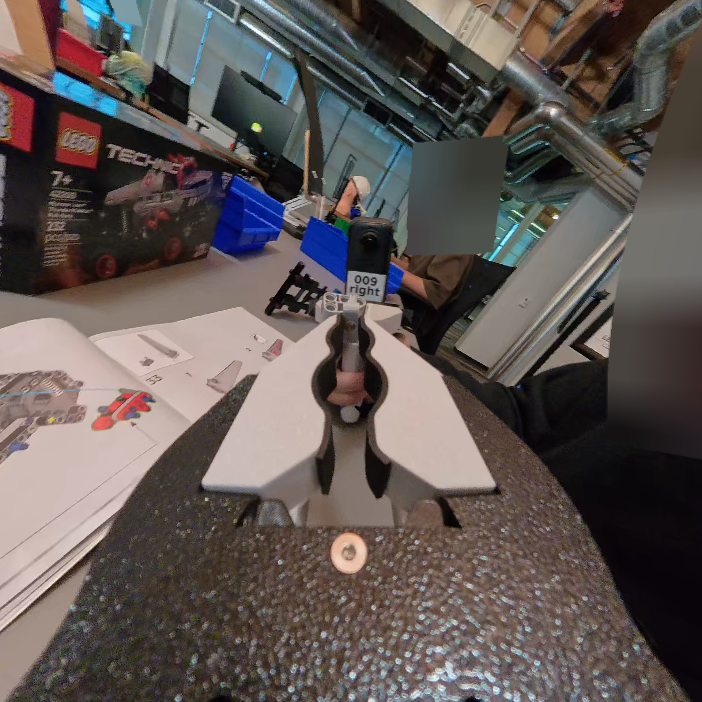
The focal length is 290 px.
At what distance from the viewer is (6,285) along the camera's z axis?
214 millimetres

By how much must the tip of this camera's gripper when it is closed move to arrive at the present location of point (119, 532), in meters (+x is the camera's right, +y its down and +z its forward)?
(-0.044, 0.049, -0.096)

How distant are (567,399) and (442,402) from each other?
0.353 meters

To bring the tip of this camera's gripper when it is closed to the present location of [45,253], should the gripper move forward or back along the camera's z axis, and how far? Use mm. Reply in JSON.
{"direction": "forward", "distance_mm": 64}

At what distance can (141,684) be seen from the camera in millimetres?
38

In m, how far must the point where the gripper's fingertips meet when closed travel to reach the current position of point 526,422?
0.331

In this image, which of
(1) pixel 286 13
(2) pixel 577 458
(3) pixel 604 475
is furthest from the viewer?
(1) pixel 286 13

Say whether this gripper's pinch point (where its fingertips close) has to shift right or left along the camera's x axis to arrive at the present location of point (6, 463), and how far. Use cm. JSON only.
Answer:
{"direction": "left", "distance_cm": 15.1}

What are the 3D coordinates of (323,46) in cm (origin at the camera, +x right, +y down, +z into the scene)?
(-46.5, -513.0, 496.4)

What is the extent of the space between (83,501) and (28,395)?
6.6cm

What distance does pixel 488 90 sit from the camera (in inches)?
126.92

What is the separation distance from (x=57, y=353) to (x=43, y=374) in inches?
0.62

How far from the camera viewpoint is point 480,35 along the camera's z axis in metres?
2.708

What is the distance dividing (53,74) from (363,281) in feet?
0.960

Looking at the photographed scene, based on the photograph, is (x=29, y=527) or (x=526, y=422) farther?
(x=526, y=422)

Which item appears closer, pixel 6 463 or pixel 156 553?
pixel 156 553

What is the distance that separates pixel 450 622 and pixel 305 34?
288.68 inches

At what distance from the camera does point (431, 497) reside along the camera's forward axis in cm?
6.3

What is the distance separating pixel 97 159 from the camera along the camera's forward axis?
215 millimetres

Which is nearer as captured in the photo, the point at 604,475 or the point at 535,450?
the point at 604,475

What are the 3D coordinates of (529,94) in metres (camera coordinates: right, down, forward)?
(1.760, -2.533, 2.909)

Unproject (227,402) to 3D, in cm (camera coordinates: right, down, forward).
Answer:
(-3.6, 1.5, 8.6)

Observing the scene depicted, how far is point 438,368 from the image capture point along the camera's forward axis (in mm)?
403

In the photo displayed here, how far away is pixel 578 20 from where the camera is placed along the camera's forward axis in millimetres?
2516

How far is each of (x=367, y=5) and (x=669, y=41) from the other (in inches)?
155.48

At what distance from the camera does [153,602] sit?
4.4 cm

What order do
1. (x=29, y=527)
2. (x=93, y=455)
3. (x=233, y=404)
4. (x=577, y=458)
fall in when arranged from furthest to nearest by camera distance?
1. (x=577, y=458)
2. (x=93, y=455)
3. (x=29, y=527)
4. (x=233, y=404)
